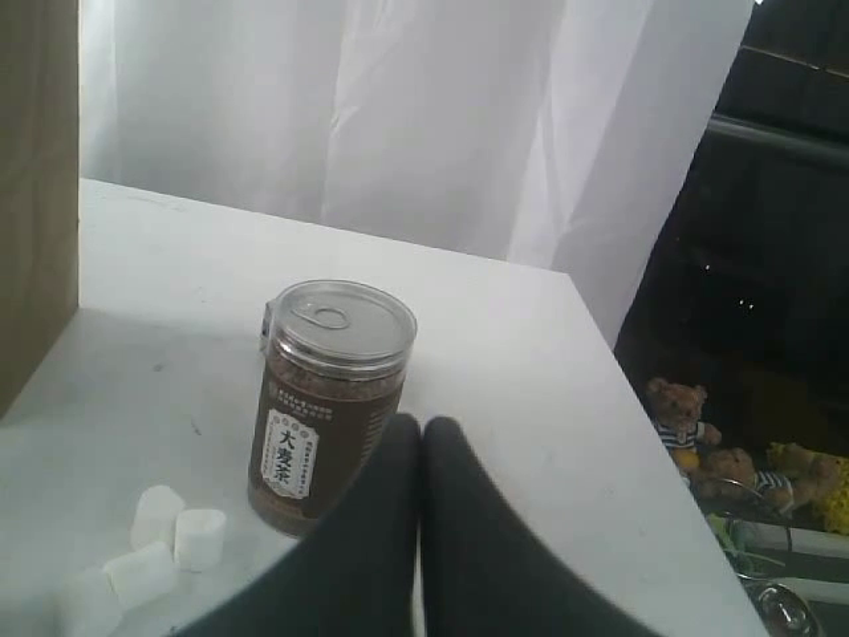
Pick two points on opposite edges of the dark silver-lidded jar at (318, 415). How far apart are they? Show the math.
Real size: about 14.0 cm
Endpoints: (290, 534), (351, 281)
Apparent size = sqrt((351 - 290)^2 + (534 - 281)^2) = 260 px
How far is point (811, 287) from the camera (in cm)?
201.6
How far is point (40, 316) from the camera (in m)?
0.43
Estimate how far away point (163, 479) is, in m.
0.37
